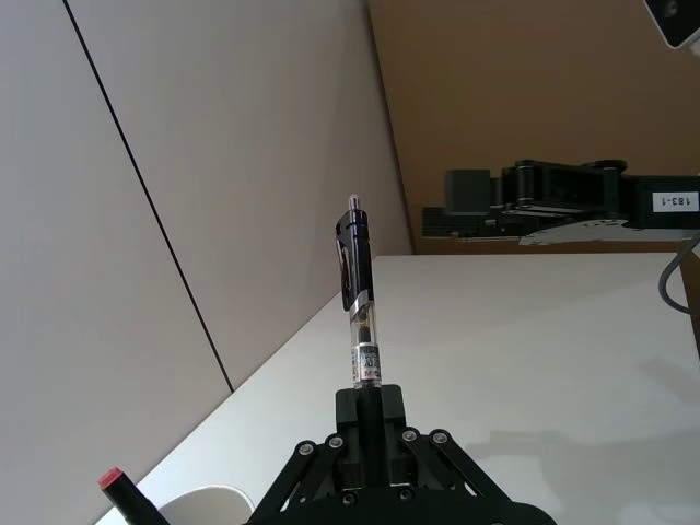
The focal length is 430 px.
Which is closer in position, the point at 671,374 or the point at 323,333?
the point at 671,374

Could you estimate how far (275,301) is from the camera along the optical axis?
0.662m

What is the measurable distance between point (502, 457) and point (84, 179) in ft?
1.612

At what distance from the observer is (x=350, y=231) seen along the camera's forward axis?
18.6cm

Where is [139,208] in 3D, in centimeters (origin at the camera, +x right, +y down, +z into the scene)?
(-23.6, -5.3, 47.6)

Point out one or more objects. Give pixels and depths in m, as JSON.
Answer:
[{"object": "pen", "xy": [360, 307], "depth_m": 0.173}]

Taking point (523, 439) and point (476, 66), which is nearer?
point (523, 439)

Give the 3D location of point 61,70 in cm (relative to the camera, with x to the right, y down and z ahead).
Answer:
(-27.8, -17.7, 40.8)

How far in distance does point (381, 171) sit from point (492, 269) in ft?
1.048

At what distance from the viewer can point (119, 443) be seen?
45.8 centimetres

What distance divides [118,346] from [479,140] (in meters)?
0.687

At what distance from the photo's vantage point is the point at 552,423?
0.435 metres

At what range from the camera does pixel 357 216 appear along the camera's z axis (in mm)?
188

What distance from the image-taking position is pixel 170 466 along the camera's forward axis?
48.0 centimetres

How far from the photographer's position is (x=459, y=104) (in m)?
0.807

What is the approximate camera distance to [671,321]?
544mm

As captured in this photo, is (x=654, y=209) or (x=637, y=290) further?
(x=637, y=290)

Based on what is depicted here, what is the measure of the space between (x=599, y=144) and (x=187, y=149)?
0.649 meters
